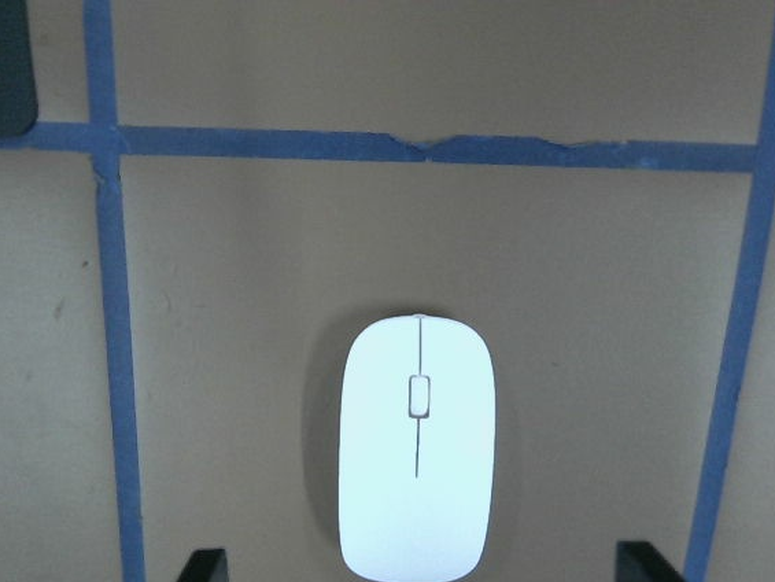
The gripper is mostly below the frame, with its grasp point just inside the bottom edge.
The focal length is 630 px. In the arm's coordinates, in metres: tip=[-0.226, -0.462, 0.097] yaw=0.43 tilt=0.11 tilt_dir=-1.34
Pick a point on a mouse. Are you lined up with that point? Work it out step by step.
Mouse: pixel (417, 397)
Where the gripper would land: (408, 448)
Error right in the picture ≈ 0.003 m
Error up in the picture ≈ 0.019 m
Picture right, in the arm's axes = (cos(yaw), sin(yaw)) = (cos(0.43), sin(0.43)) = (0.909, 0.417)
Picture up, in the arm's axes = (-sin(yaw), cos(yaw)) = (-0.417, 0.909)
Move = error right * picture right + error up * picture up = 0.003 * (0.909, 0.417) + 0.019 * (-0.417, 0.909) = (-0.005, 0.019) m
Target = tip + move = (-0.226, -0.462) + (-0.005, 0.019) = (-0.231, -0.443) m
Length of the move = sqrt((-0.005)^2 + 0.019^2) = 0.01965 m
Lined up (within 0.02 m)? 0.01965 < 0.02, so yes
